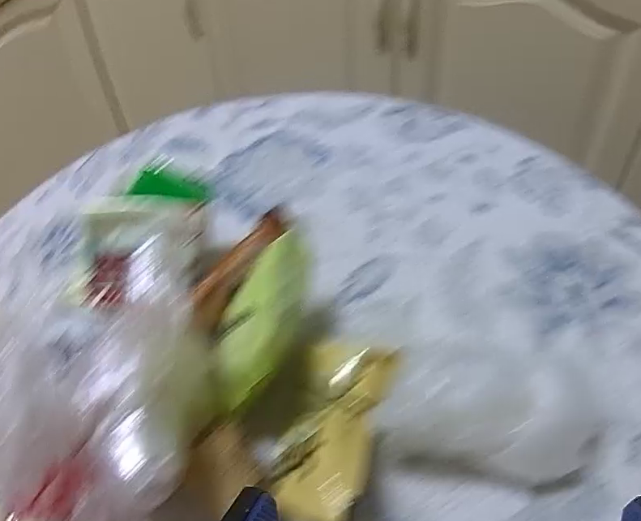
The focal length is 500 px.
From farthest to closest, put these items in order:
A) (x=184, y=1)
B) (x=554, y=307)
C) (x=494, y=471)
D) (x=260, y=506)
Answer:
(x=184, y=1) > (x=554, y=307) > (x=494, y=471) > (x=260, y=506)

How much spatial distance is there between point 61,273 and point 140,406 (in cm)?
17.9

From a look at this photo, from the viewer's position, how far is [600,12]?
21.35 inches

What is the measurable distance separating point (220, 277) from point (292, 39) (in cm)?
74.8

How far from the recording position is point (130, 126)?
1.308 meters

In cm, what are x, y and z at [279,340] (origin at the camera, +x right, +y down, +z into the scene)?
(-1.6, 3.0, 19.3)

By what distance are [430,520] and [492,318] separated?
0.099m

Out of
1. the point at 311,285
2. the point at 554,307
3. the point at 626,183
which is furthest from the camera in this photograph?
the point at 626,183

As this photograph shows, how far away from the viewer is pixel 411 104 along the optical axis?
1.131 ft

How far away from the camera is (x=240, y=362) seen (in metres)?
0.183

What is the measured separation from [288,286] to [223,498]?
0.086m

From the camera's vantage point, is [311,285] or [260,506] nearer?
[260,506]

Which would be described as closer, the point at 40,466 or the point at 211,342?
the point at 40,466

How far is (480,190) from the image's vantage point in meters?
0.280

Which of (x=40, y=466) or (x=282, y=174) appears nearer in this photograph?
(x=40, y=466)

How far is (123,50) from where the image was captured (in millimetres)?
1088

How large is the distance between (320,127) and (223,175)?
0.240 ft

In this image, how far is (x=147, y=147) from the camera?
35.9 cm

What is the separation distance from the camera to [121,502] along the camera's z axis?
149 millimetres

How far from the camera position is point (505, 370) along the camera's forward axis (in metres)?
0.161

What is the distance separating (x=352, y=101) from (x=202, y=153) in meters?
0.111

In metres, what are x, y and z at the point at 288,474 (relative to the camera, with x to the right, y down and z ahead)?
(-0.014, 0.075, 0.169)

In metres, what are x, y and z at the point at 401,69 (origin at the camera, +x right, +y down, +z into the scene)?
(0.118, -0.323, 0.796)
